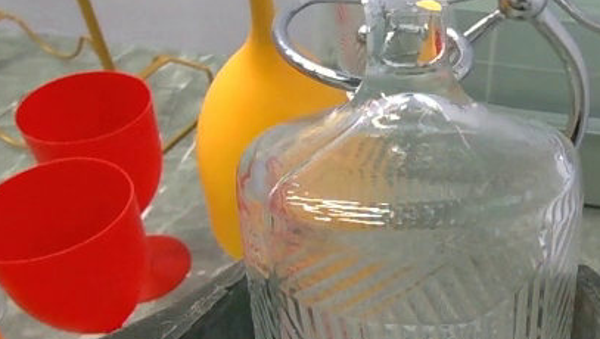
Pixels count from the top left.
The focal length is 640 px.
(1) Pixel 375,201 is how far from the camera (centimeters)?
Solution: Roughly 10.2 cm.
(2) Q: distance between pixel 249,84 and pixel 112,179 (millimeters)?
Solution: Roughly 179 mm.
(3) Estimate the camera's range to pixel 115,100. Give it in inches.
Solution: Roughly 19.8 in.
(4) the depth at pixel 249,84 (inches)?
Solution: Roughly 10.6 in.
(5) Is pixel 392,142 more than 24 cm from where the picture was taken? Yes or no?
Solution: No.
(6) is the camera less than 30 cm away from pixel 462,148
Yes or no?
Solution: Yes.
